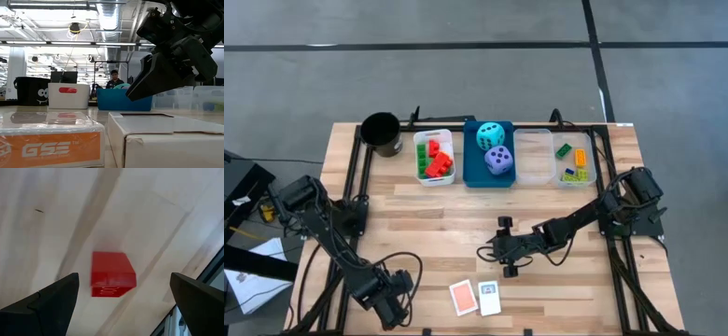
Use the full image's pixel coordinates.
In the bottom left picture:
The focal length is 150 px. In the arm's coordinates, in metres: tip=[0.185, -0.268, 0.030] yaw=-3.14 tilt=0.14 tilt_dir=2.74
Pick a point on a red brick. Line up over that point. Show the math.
Red brick: at (112, 274)
Where the gripper would land: (127, 279)
Error right in the image ~ -0.011 m
Error up in the image ~ 0.005 m
Image right, in the arm's axes = (cos(yaw), sin(yaw)) = (cos(-3.14), sin(-3.14)) = (-1.000, -0.002)
Image up, in the arm's axes = (-sin(yaw), cos(yaw)) = (0.002, -1.000)
Move = error right * image right + error up * image up = -0.011 * (-1.000, -0.002) + 0.005 * (0.002, -1.000) = (0.011, -0.005) m
Goal = tip + move = (0.185, -0.268) + (0.011, -0.005) = (0.196, -0.273) m
Distance to move = sqrt(0.011**2 + (-0.005)**2) = 0.012 m
Lined up to begin with (within 0.02 m)? 0.012 < 0.02, so yes
